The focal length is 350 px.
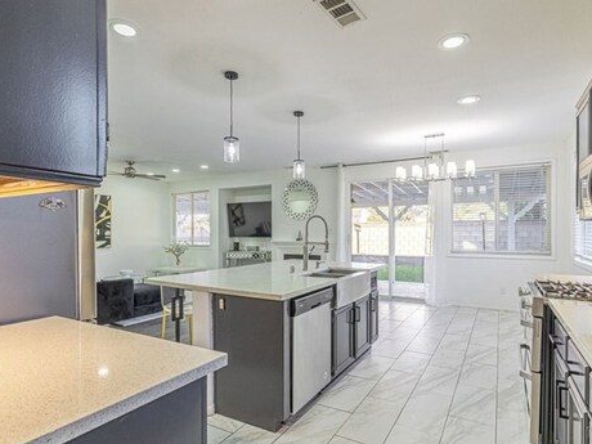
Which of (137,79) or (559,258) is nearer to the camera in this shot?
(137,79)

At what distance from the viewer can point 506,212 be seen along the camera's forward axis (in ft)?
17.7

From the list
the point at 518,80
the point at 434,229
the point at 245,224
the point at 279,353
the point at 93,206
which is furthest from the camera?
the point at 245,224

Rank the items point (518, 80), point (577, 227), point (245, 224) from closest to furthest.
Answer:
point (518, 80), point (577, 227), point (245, 224)

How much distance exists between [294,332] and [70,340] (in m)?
1.36

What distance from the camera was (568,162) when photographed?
473cm

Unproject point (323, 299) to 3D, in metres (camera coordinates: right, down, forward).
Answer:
(0.22, 0.60, 2.69)

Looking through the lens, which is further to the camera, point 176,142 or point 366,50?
point 176,142

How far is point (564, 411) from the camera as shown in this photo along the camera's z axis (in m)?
1.55

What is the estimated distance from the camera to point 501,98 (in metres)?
3.29

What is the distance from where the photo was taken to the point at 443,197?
18.8 ft

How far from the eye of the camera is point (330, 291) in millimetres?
2785

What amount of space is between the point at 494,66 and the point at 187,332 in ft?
13.6

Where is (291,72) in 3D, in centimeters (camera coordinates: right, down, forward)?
(-3, -117, 283)

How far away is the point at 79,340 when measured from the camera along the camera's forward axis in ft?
4.07

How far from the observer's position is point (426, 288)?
583 cm

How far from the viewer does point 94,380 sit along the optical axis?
91 centimetres

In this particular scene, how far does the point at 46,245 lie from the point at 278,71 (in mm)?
2000

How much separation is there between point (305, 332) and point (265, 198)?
6.12 m

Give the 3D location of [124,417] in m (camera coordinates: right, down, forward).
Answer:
(-0.42, 0.48, 0.87)

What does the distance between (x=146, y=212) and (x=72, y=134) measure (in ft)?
27.7

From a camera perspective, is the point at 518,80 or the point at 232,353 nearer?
the point at 232,353

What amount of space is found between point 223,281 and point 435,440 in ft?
5.82
